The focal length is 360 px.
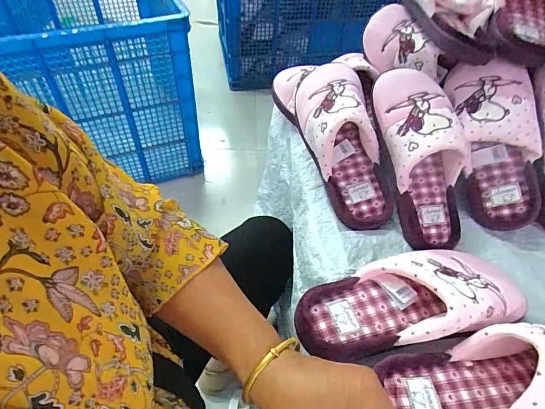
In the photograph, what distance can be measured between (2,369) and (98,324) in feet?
0.211

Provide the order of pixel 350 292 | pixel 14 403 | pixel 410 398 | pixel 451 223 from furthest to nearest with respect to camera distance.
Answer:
pixel 451 223, pixel 350 292, pixel 410 398, pixel 14 403

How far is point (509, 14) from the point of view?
0.484m

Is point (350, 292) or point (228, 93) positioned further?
point (228, 93)

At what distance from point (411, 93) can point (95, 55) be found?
744 millimetres

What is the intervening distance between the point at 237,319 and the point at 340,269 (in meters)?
0.180

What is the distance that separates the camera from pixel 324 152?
46.2cm

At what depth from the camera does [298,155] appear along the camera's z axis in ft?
1.832

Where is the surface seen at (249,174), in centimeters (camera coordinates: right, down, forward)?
(-8.3, -10.3, 125.1)

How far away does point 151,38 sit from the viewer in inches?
34.12

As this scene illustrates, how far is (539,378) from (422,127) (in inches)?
10.91

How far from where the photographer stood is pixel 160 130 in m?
1.088

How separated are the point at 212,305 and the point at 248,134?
138.6 cm

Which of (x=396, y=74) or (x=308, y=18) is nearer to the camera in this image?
(x=396, y=74)

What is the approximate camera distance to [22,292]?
0.562ft

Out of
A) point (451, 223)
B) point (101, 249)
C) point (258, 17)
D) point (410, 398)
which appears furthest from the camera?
point (258, 17)

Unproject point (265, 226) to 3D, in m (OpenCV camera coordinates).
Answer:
(-0.013, 0.039, 0.615)

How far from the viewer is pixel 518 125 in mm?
455

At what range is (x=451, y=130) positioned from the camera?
1.403ft

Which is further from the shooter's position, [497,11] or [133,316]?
[497,11]

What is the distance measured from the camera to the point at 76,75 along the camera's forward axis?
0.878 m

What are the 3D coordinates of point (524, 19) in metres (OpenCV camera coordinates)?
(0.334, -0.244, 0.491)

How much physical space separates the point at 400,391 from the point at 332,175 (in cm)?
26.8
